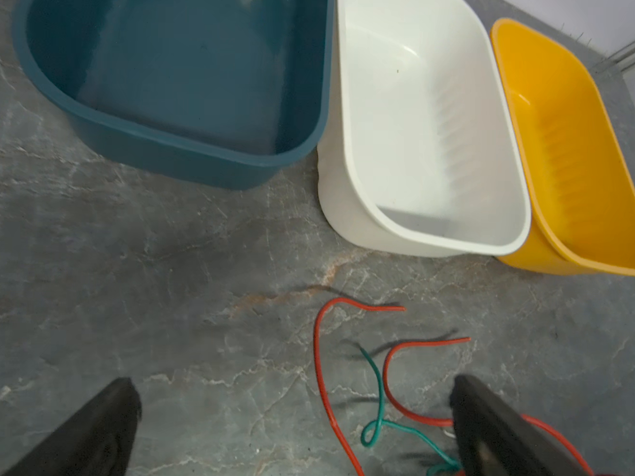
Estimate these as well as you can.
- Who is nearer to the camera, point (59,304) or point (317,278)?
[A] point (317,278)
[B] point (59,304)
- B
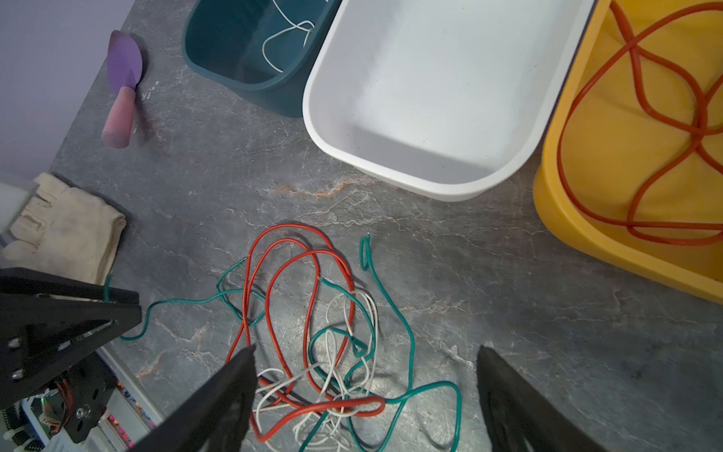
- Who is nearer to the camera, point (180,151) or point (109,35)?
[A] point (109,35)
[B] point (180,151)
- B
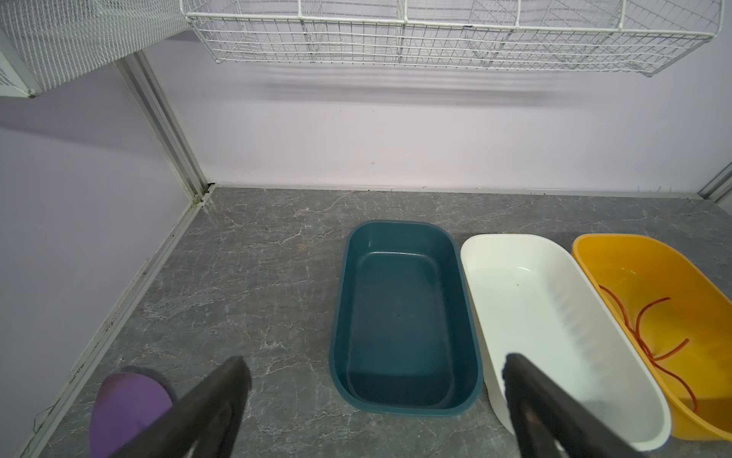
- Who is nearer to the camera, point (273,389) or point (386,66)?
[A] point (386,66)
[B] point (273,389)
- B
